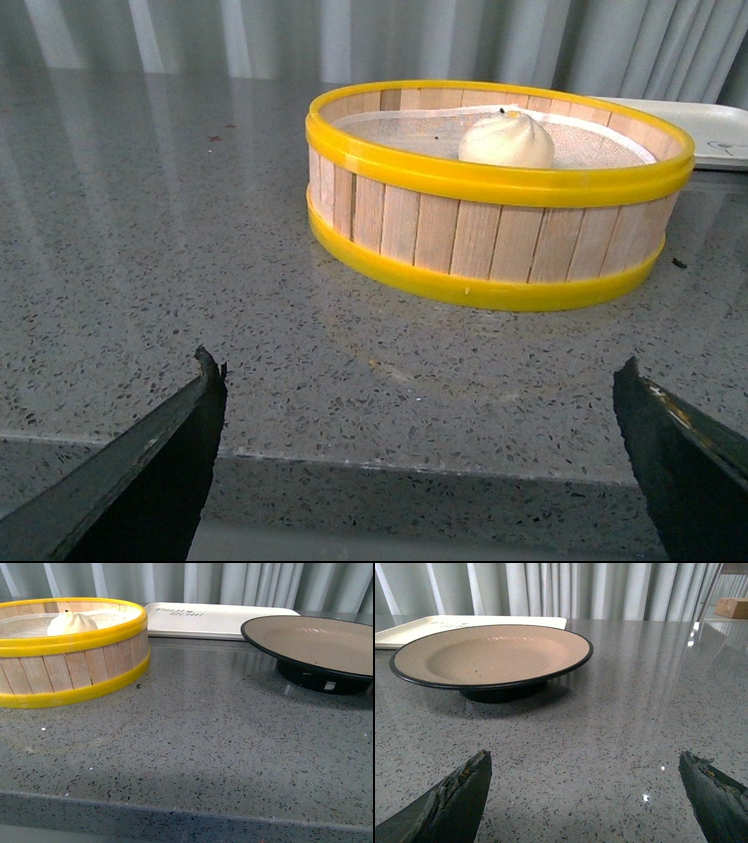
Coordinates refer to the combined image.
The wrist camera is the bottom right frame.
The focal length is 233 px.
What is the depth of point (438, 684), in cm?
18.9
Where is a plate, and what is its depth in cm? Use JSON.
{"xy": [497, 653], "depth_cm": 33.5}
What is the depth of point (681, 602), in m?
0.652
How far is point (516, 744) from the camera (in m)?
0.199
